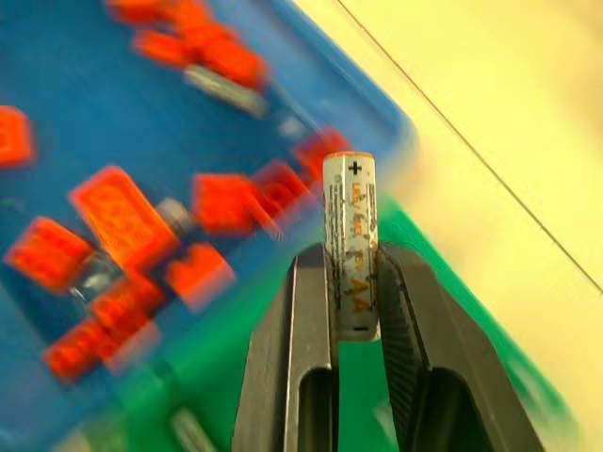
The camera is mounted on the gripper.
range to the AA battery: 9 cm
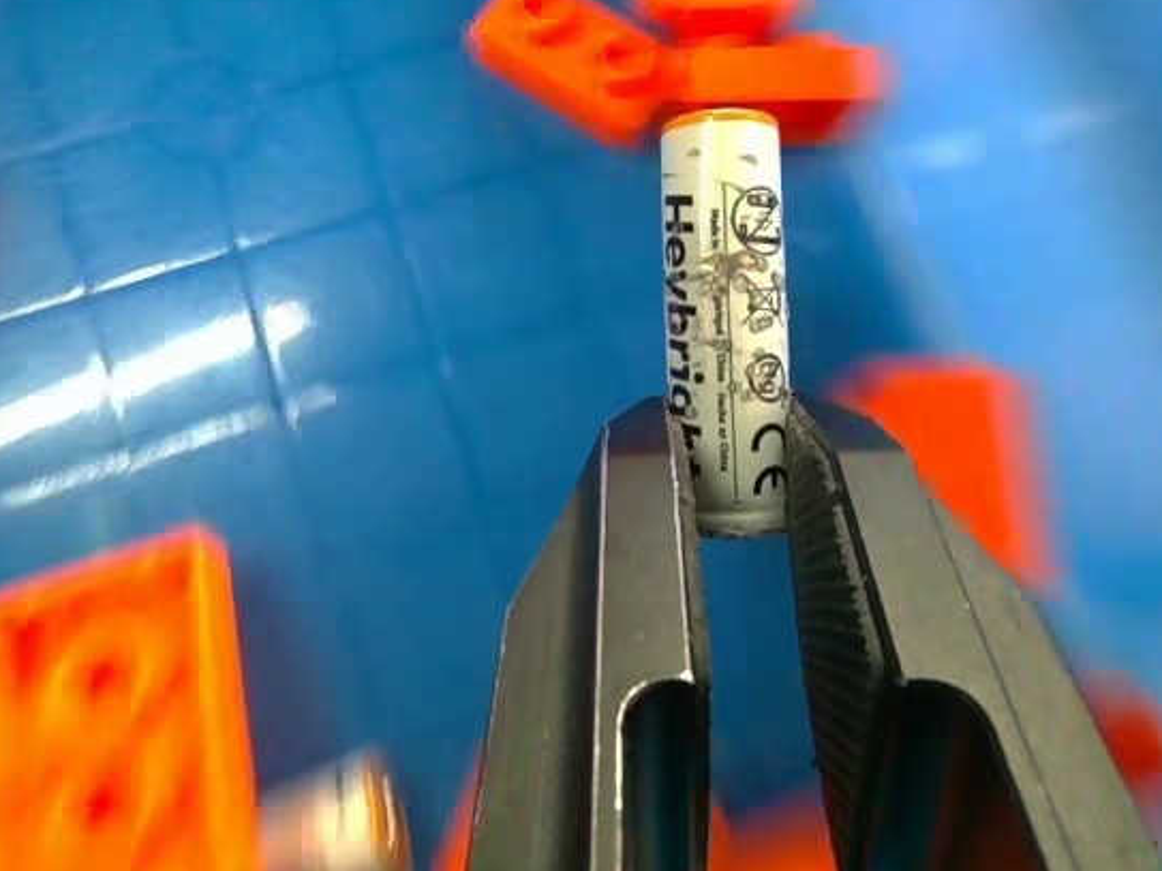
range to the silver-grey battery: 9 cm
